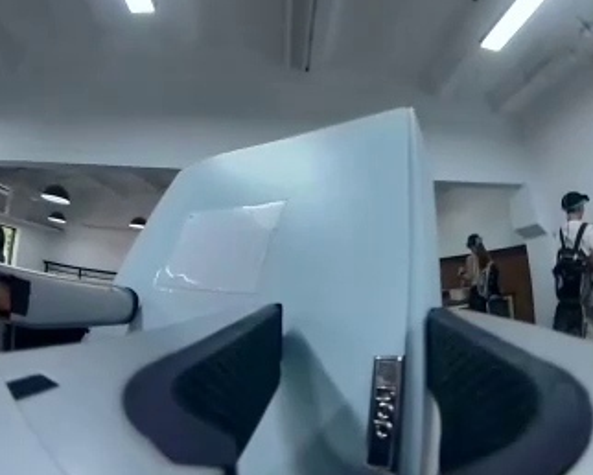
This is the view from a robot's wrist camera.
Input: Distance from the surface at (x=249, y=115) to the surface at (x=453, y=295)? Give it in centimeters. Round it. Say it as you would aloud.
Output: three hundred eighty-three centimetres
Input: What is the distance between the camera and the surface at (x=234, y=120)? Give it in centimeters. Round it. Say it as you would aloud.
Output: two hundred eighty centimetres
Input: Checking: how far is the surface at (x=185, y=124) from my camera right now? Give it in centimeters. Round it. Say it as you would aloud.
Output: two hundred seventy-nine centimetres
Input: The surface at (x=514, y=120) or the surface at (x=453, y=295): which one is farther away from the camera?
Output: the surface at (x=453, y=295)
